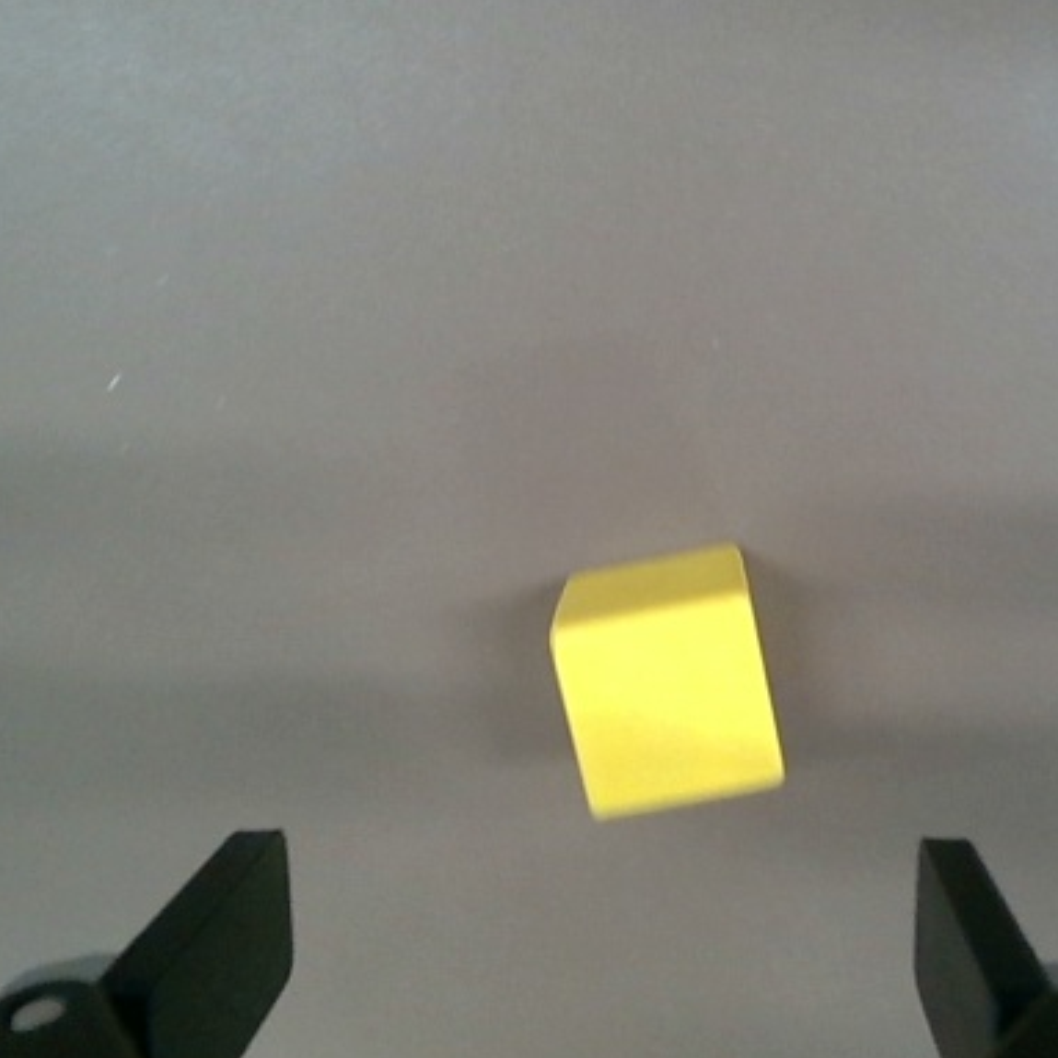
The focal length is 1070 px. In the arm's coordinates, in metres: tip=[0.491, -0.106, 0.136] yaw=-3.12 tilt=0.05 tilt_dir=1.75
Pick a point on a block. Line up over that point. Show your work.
Block: at (669, 680)
Going straight down, the gripper lands at: (631, 658)
Error right in the picture ≈ 0.009 m
Error up in the picture ≈ -0.006 m
Picture right, in the arm's axes = (cos(yaw), sin(yaw)) = (cos(-3.12), sin(-3.12)) = (-1.000, -0.022)
Picture up, in the arm's axes = (-sin(yaw), cos(yaw)) = (0.022, -1.000)
Move = error right × picture right + error up × picture up = 0.009 × (-1.000, -0.022) + (-0.006) × (0.022, -1.000) = (-0.009, 0.006) m
Target = tip + move = (0.491, -0.106) + (-0.009, 0.006) = (0.482, -0.100) m
Distance to move = √((-0.009)² + 0.006²) = 0.011 m
Already lined up (within 0.02 m)? 0.011 < 0.02, so yes
